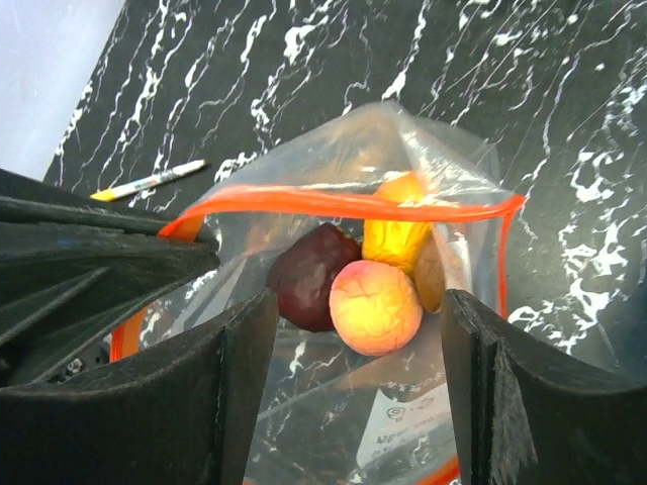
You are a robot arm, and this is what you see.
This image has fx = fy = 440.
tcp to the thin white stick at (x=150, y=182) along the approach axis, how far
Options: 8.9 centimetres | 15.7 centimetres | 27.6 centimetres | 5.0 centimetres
27.6 centimetres
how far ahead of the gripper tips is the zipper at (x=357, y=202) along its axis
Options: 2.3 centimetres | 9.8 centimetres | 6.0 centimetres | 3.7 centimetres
2.3 centimetres
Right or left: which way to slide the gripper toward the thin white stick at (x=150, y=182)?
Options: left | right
left
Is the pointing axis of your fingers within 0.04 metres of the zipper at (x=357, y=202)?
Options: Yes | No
Yes
